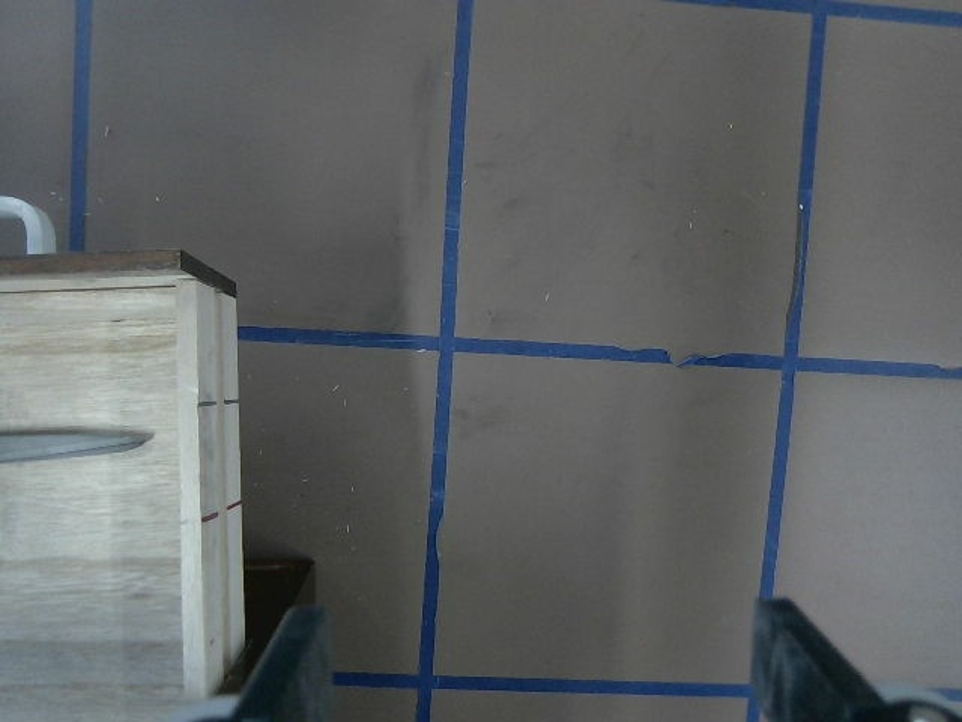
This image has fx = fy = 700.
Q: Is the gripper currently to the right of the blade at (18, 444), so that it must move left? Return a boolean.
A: true
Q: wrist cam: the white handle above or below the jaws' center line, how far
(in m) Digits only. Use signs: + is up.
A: 0.097
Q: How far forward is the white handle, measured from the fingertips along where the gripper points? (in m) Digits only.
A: 0.172
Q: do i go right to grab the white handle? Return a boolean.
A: false
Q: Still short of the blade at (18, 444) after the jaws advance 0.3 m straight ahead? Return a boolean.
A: false
